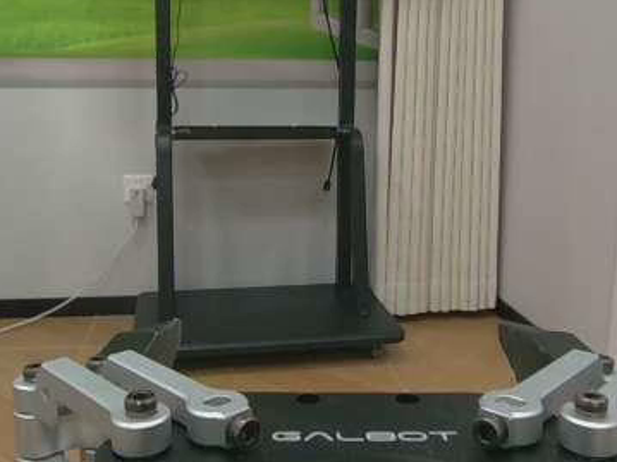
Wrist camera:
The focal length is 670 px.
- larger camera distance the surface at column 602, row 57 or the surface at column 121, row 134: The surface at column 121, row 134
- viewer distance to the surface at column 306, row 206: 2.09 m
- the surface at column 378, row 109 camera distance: 1.92 m
